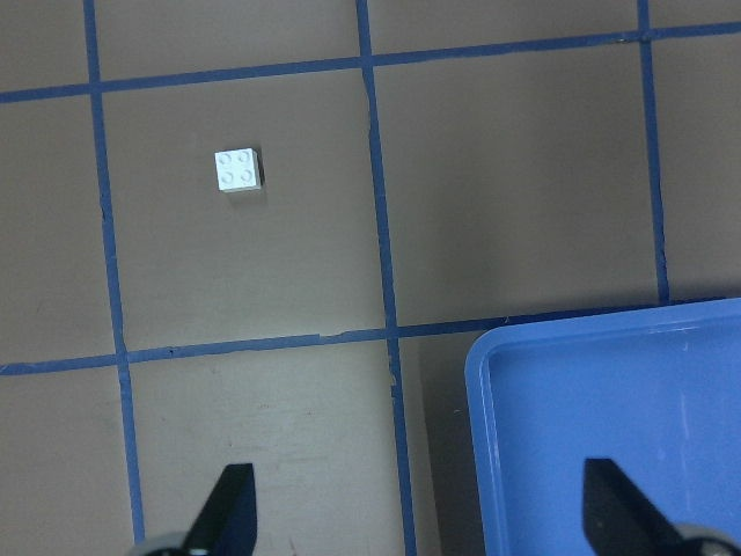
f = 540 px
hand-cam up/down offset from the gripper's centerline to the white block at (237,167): Up: 12 cm
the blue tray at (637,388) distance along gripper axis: 31 cm
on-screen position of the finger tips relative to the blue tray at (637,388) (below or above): Below
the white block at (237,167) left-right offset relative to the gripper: Left: 13 cm
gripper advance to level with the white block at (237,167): 31 cm
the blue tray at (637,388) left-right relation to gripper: Right
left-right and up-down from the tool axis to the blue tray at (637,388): Right: 22 cm / down: 7 cm
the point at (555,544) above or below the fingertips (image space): Below
